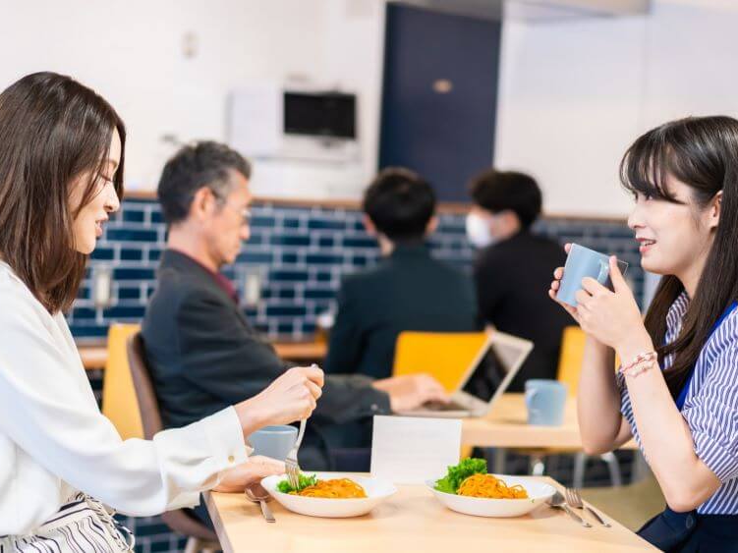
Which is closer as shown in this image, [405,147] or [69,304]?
[69,304]

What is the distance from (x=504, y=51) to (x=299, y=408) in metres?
3.82

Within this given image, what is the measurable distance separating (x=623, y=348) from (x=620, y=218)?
3.15 metres

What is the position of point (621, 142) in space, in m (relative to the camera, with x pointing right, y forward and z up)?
(1.02, 4.42, 0.54)

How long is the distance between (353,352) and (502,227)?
0.98 metres

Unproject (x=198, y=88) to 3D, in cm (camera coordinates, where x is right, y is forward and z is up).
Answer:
(-101, 655, 111)

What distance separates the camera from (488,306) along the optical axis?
398 cm

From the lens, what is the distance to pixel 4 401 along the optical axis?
1.51 metres

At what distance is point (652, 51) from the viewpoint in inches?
162

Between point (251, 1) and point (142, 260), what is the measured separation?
3.20 meters

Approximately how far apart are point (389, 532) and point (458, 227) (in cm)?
322

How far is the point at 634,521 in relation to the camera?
106 inches

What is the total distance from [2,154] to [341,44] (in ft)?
17.5

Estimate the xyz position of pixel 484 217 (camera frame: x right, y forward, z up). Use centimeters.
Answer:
(44, 421, 23)

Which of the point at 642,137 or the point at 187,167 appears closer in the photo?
the point at 642,137

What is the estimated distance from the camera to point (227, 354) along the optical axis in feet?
8.50

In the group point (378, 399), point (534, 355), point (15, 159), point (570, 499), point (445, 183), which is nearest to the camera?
point (15, 159)

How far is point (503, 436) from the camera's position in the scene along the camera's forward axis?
2684 millimetres

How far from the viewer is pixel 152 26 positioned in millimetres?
6291

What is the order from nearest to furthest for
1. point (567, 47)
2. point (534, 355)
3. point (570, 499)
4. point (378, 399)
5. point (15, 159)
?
point (15, 159), point (570, 499), point (378, 399), point (534, 355), point (567, 47)

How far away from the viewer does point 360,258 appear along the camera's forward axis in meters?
4.50

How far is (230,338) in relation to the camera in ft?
8.51
